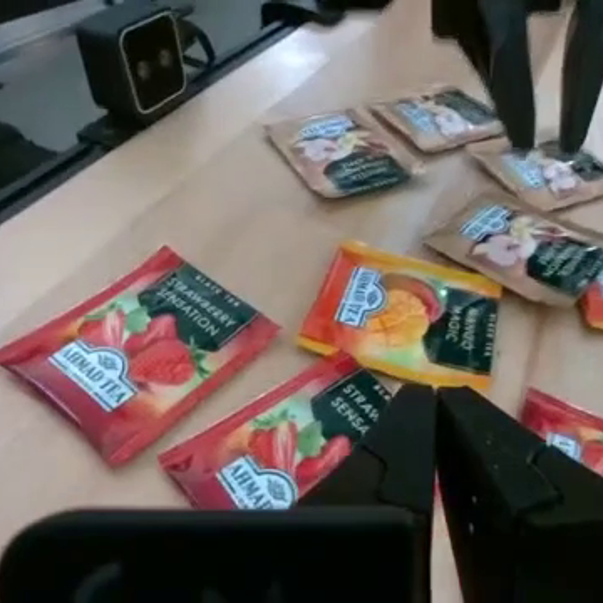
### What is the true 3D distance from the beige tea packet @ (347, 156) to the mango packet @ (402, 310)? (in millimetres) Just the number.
113

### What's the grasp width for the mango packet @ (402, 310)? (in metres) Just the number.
0.074

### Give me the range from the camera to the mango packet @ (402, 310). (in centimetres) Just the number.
22.8

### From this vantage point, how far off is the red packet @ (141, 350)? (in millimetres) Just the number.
195

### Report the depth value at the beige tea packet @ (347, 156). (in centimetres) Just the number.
30.0

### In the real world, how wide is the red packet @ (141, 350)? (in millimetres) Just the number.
73

